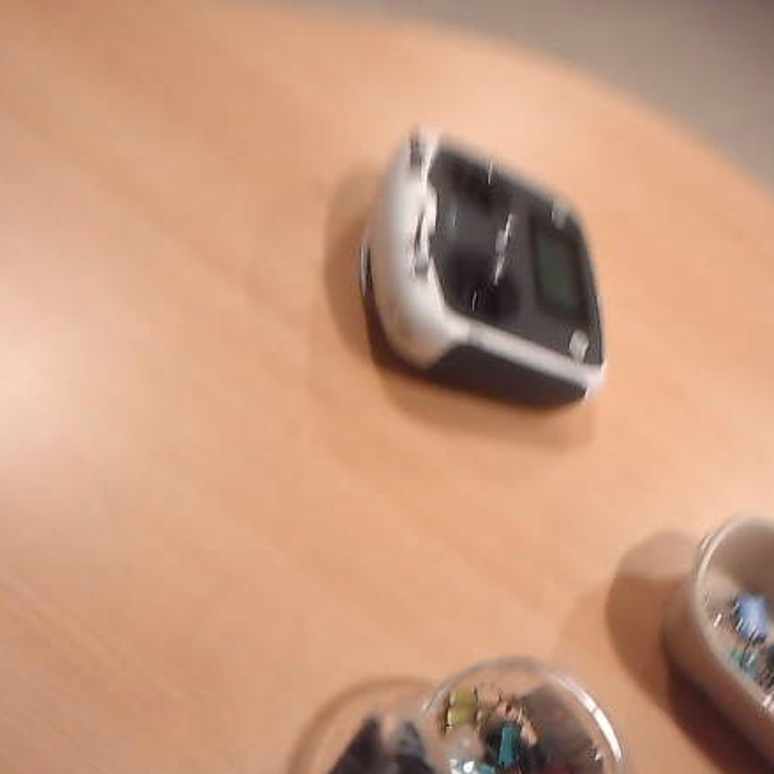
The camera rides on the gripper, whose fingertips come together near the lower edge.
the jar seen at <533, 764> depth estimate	355 millimetres
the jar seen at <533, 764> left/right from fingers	right 40 millimetres
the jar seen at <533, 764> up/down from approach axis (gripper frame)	down 224 millimetres
